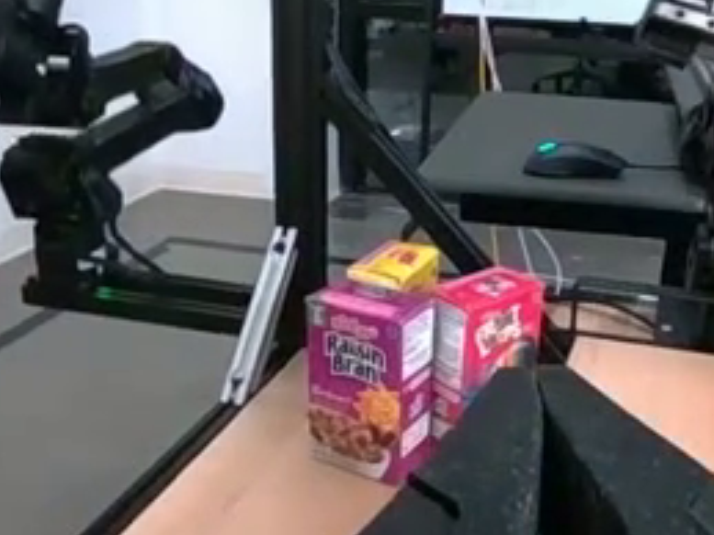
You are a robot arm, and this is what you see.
Which way should the camera turn, right or left, for the red cardboard cereal box at column 492, row 301 to leave the frame before whatever is at the centre of the current view does?
A: right
B: left
B

With columns numbered from the left edge, is the column shift that would bring the red cardboard cereal box at column 492, row 301 to the centre negative or positive?
A: negative
B: positive
A

